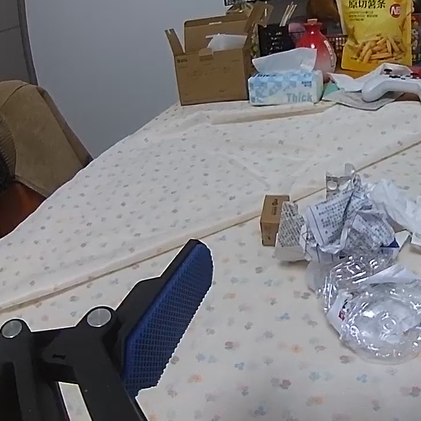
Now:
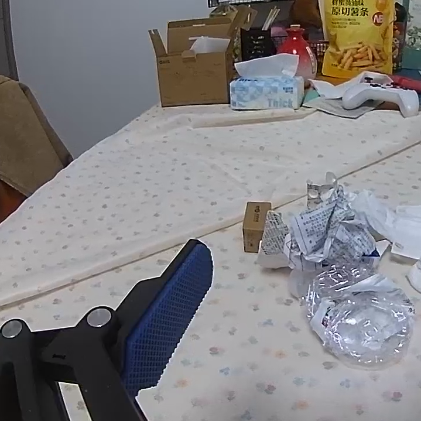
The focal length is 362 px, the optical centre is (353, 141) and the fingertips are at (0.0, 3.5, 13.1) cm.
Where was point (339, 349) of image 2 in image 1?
[356, 342]
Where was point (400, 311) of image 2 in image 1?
[419, 303]
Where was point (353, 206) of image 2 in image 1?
[372, 196]
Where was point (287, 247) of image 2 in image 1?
[302, 238]
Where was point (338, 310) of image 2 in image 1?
[355, 302]
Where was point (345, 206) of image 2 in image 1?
[362, 195]
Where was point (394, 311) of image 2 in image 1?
[414, 303]
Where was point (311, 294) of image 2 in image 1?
[328, 287]
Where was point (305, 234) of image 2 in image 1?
[321, 225]
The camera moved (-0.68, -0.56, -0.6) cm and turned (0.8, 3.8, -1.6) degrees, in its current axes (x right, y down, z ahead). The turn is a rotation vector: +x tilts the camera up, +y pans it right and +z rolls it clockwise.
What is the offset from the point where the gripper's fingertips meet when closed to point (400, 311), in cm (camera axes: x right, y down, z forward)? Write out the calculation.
Same point in image 1: (419, 303)
Lens distortion: too large to triangulate
Depth ≈ 25.8 cm
Right of the camera ≈ 3.6 cm
Down from the camera ≈ 13.3 cm
From the fingertips = (right, down, depth) - fingertips = (3.6, 13.3, 25.8) - (0.0, 3.5, 13.1) = (3.6, 9.8, 12.7) cm
If I closed now, would that point be between the fingertips? no
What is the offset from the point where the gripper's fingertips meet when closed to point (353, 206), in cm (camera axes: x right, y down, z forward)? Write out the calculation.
Same point in image 1: (372, 196)
Lens distortion: small
Without the rotation = (372, 196) rotated by (-0.8, -3.8, 1.6) degrees = (346, 201)
Parallax in x = 346 - 353 = -7 px, too small to triangulate
Depth ≈ 35.0 cm
Right of the camera = (x - centre x) · depth / focal length = (353 - 353) · 35.0 / 362 = 0.0 cm
Down from the camera = (y - centre y) · depth / focal length = (206 - 141) · 35.0 / 362 = 6.3 cm
From the fingertips = (right, down, depth) - fingertips = (0.0, 6.3, 35.0) - (0.0, 3.5, 13.1) = (0.0, 2.8, 21.9) cm
If I closed now, would that point be between the fingertips? no
